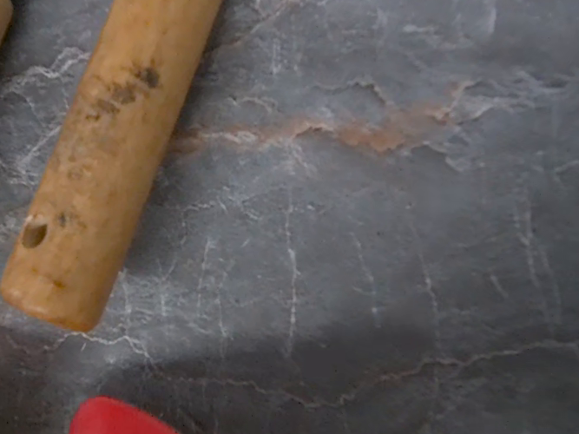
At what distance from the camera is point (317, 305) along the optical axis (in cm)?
12.6

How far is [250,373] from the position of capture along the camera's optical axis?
5.03 inches

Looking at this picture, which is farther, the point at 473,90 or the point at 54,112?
the point at 54,112

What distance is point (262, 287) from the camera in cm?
12.9

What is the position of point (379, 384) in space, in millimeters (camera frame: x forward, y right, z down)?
(121, 17, 32)

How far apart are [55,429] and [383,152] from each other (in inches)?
3.98

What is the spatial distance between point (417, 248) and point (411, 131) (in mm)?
22

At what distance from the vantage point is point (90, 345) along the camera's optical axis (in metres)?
0.139

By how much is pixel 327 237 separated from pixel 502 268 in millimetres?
34

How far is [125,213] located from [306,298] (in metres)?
0.042

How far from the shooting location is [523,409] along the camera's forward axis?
114 millimetres

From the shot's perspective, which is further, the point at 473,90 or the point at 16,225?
the point at 16,225

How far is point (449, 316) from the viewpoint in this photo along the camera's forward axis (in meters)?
0.119

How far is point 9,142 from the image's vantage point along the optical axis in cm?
15.3

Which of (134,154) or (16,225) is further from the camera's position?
(16,225)

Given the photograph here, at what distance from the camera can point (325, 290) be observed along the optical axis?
0.126 metres

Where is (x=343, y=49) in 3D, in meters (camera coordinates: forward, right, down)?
(0.131, 0.011, -0.033)

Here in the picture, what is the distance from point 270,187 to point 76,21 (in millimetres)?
70

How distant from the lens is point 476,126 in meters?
0.122

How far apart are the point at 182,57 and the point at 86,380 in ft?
0.251

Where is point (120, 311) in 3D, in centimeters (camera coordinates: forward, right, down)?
(13.8, -4.2, 2.2)
